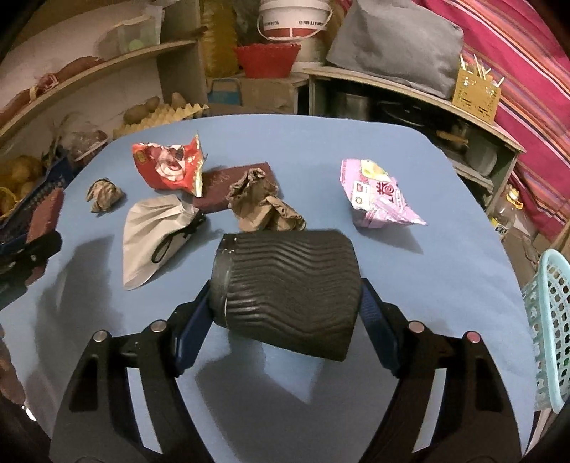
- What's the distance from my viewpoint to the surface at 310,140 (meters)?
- roughly 0.304 m
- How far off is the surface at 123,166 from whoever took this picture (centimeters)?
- roughly 29.2 cm
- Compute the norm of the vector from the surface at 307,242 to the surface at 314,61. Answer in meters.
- roughly 0.916 m
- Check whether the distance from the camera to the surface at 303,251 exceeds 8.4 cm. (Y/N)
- Y
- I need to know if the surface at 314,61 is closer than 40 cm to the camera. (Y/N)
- N
